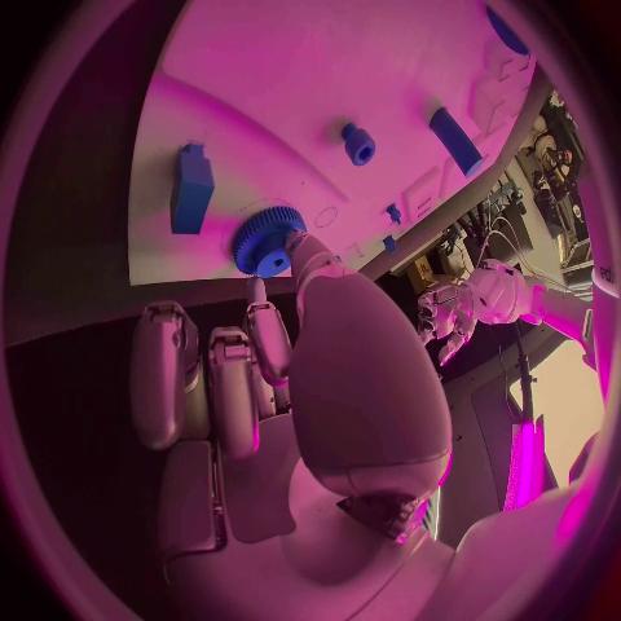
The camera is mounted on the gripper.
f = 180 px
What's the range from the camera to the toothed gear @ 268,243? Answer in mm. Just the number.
118
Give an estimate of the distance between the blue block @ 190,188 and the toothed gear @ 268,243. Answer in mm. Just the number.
72
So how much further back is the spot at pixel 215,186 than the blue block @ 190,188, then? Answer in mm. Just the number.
29
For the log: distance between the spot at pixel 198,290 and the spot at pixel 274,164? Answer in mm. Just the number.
129
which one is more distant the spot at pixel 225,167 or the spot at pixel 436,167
spot at pixel 436,167
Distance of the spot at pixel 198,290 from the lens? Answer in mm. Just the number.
158
